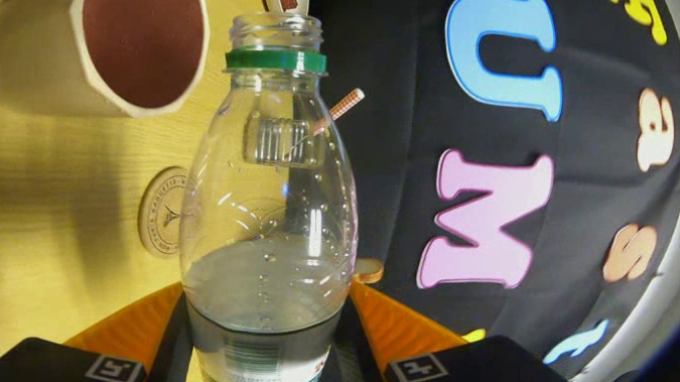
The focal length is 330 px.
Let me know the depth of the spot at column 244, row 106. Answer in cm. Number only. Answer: 9.0
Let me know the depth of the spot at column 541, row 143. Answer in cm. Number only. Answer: 61.7
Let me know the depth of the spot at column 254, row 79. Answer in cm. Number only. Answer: 8.9
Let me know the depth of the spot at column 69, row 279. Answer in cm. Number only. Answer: 16.1
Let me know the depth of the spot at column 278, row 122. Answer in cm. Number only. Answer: 9.1
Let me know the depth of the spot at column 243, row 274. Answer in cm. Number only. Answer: 9.5
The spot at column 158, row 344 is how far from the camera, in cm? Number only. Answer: 8.5
